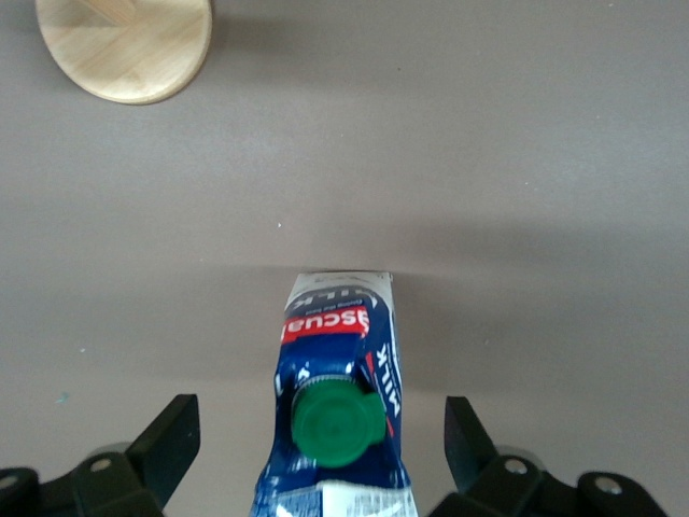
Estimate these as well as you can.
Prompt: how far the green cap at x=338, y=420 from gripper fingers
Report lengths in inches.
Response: 0.4 inches.

